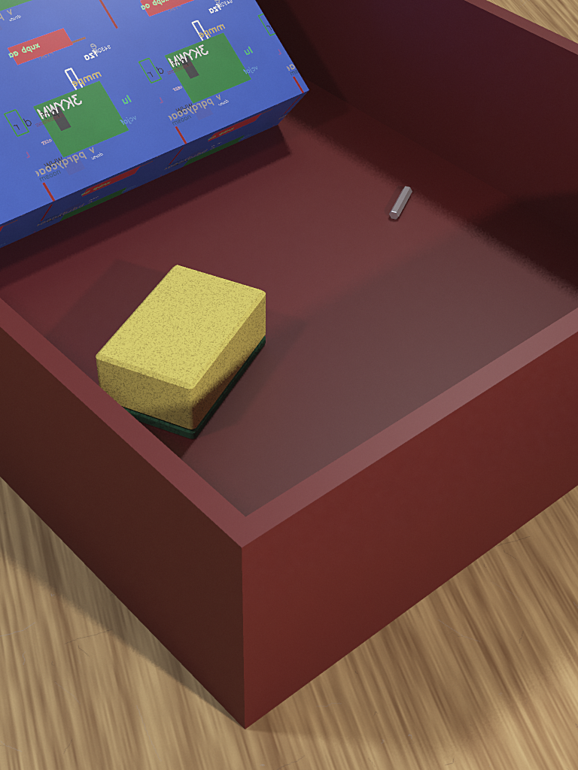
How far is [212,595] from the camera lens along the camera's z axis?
1.715 ft

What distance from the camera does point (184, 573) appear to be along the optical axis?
1.758 ft

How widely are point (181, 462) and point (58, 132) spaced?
34.7 cm

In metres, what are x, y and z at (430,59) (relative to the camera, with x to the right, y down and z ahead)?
(0.093, -0.215, 0.860)

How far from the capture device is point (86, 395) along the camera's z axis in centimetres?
54.1

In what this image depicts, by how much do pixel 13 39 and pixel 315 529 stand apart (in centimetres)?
42.9

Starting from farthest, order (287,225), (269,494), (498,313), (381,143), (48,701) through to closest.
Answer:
1. (381,143)
2. (287,225)
3. (498,313)
4. (269,494)
5. (48,701)

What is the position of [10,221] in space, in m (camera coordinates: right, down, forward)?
(-0.163, -0.096, 0.766)

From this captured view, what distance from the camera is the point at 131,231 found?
2.709 feet

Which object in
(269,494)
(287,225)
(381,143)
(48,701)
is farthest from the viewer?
(381,143)

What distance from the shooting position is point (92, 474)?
0.567 metres

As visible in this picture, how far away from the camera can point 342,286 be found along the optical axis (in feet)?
2.580

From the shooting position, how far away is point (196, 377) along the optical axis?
2.190 feet

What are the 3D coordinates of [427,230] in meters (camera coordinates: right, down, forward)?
(0.088, -0.099, 0.830)

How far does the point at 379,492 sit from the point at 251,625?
0.244 ft

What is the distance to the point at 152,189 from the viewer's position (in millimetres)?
861

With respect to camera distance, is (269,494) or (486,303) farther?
(486,303)

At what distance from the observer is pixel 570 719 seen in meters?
0.568

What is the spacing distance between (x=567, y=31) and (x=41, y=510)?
0.626m

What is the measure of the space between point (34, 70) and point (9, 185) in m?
0.080

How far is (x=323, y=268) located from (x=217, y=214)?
0.288ft

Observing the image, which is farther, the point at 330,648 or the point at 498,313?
the point at 498,313
